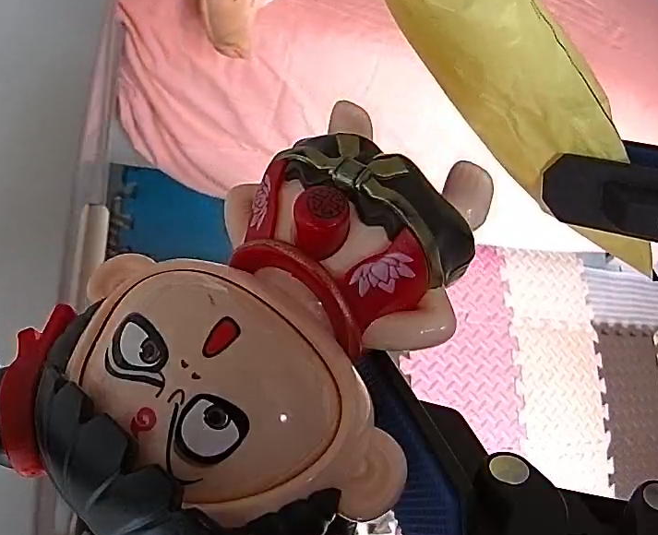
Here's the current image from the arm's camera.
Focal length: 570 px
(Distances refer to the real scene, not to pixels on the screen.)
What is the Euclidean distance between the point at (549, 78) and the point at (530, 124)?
1.3 cm.
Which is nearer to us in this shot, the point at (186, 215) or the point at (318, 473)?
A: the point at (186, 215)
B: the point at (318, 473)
B
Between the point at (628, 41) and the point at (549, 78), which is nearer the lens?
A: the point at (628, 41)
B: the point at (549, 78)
B
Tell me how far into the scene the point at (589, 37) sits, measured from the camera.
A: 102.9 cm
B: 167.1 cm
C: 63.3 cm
A
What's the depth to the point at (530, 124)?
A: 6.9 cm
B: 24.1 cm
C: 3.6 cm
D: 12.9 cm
D
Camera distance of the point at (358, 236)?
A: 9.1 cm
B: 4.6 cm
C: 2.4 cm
A
